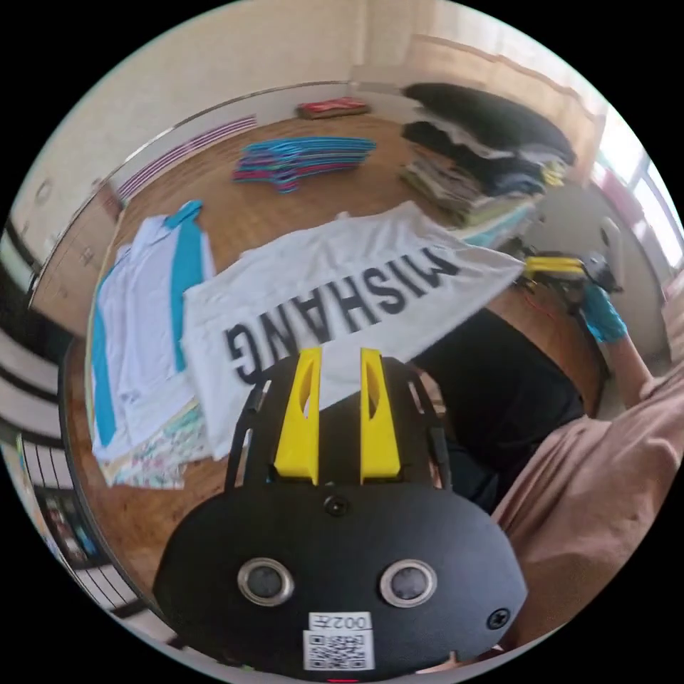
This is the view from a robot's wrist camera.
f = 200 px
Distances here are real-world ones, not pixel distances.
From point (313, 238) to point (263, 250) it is 105 mm.
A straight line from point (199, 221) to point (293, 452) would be 695 mm long.
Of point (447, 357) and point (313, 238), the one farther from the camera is point (313, 238).
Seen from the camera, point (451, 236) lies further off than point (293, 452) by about 303 mm.
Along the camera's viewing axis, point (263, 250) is 356 mm out.
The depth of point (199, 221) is 431 mm.
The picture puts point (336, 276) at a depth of 330 mm.
